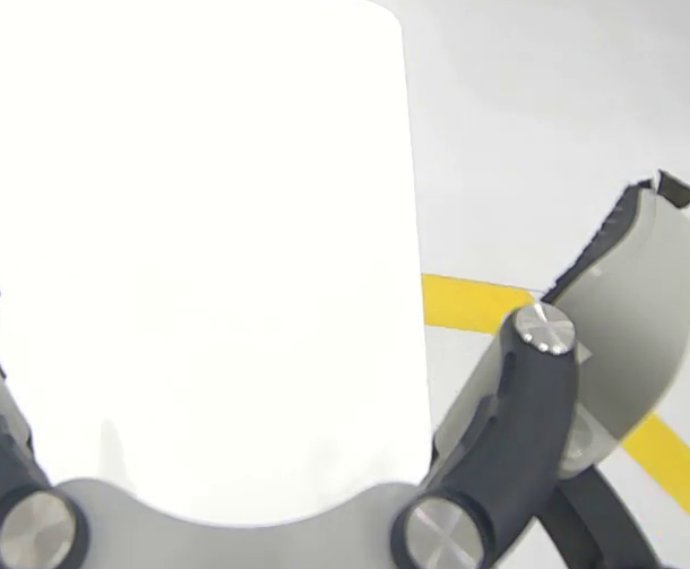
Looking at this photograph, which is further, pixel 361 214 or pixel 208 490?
pixel 361 214

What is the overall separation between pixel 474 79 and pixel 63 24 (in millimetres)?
1121

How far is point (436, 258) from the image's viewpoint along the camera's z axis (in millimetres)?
1063

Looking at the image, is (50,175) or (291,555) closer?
(291,555)

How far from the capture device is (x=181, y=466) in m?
0.270

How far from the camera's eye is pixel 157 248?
0.302 m

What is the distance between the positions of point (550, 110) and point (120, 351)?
1267mm

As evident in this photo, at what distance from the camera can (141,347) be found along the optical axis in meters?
0.282

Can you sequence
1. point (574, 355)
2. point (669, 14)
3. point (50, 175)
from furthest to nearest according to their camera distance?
point (669, 14) → point (50, 175) → point (574, 355)

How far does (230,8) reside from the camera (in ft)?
1.244

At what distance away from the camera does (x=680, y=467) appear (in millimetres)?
1052

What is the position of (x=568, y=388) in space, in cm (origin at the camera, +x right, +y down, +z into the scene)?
(2.9, 1.4, 8.2)

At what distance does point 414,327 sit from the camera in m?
0.328

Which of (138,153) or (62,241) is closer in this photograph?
(62,241)

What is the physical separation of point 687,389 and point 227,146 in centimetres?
107.5

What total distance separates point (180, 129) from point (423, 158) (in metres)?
0.877

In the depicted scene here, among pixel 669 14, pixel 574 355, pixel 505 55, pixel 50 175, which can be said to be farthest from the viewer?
pixel 669 14

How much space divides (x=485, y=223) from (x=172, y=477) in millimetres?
953

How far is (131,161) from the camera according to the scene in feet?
1.035

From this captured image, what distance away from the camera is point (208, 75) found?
0.353 m

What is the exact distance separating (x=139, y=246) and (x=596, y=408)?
26.3 cm

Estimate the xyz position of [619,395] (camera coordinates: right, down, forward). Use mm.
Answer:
(40, 16, 90)

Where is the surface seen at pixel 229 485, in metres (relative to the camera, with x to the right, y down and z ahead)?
(-0.057, 0.094, 0.274)
